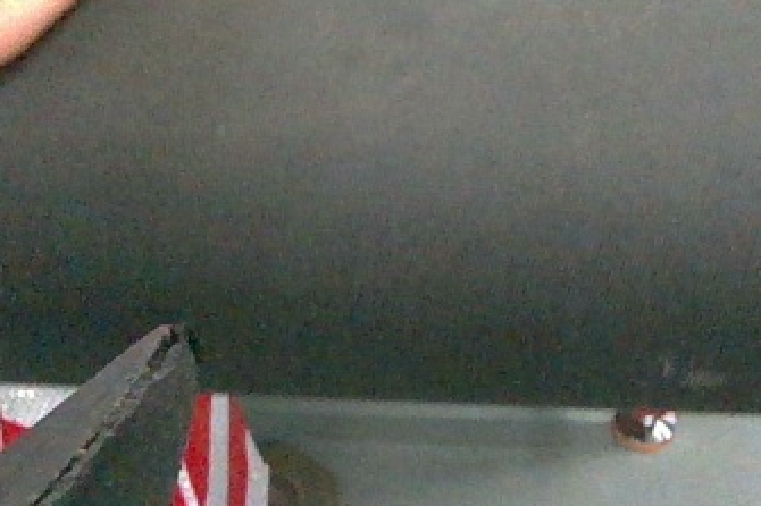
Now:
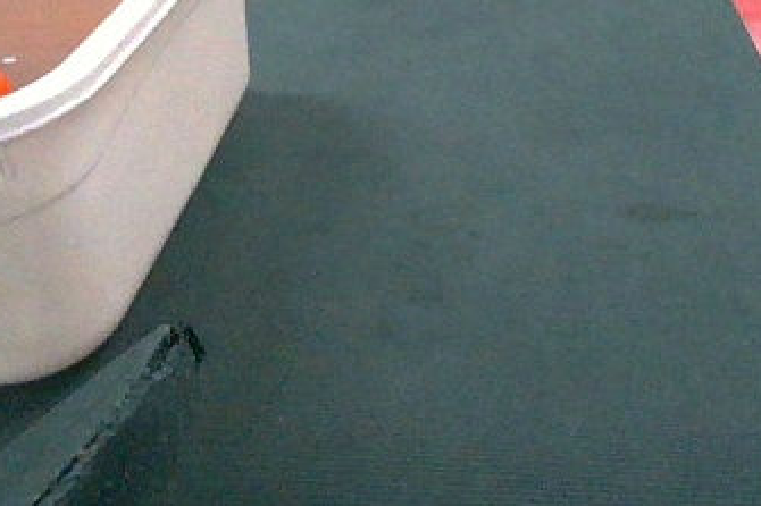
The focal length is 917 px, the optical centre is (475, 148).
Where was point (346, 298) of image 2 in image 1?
[308, 30]
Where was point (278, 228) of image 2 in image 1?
out of view
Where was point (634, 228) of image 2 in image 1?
out of view
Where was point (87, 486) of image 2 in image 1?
on the gripper
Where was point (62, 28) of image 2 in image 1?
out of view
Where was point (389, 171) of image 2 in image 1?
out of view
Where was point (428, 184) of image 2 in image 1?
out of view
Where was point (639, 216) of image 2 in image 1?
out of view
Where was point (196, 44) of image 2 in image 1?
out of view
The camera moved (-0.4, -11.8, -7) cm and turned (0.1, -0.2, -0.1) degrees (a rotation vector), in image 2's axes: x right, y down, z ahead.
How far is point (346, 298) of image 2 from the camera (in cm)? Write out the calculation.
Same point in image 1: (308, 30)
Lens distortion: small
With the camera's turn undone = (308, 30) rotated by (-0.1, 0.2, 0.1) degrees = (312, 31)
Parallax in y = 31 − 298 = -267 px
Pixels from centre = 31 − 148 = -117 px
Depth = (focal length × move down − pixels from centre × move ahead) / parallax = (917 × (-11.8) − (-117) × (-7)) / (-267) = (-10820.6 − 819) / (-267) = -11639.6 / (-267) = 43.6 cm
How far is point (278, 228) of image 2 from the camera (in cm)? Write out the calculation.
Same point in image 1: out of view, so can't triangulate
Depth by eye ≈ 48.1 cm
